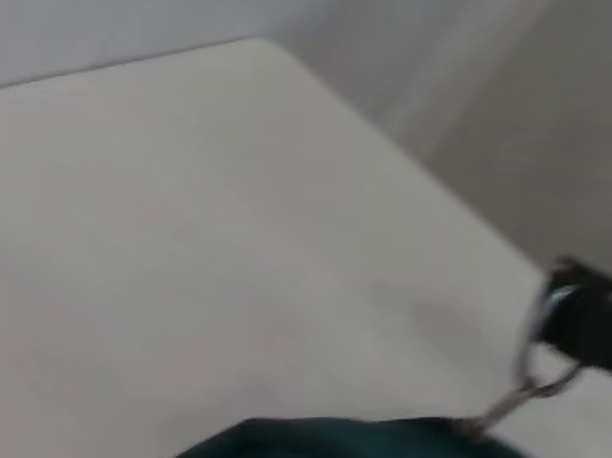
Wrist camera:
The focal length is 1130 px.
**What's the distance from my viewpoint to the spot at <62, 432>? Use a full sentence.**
The distance between the camera and the spot at <62, 432> comes out to 48.0 centimetres.

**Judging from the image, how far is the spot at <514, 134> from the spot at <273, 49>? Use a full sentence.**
As the crow flies, the spot at <514, 134> to the spot at <273, 49> is 104.8 centimetres.

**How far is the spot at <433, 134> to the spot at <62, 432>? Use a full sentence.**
The spot at <433, 134> and the spot at <62, 432> sit about 136.8 centimetres from each other.

